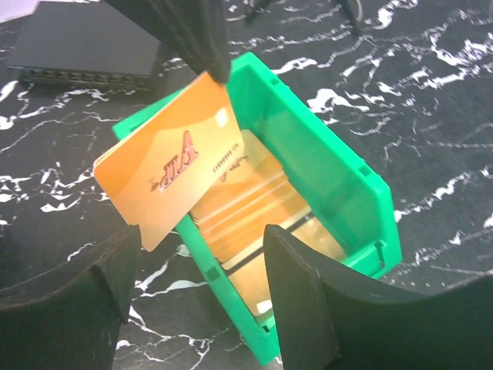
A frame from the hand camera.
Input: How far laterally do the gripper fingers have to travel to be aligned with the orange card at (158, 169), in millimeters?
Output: Just about 13 mm to the left.
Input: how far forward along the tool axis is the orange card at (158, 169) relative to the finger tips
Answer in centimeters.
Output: Still 1.8 cm.
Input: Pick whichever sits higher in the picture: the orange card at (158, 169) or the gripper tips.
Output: The orange card at (158, 169) is higher in the picture.
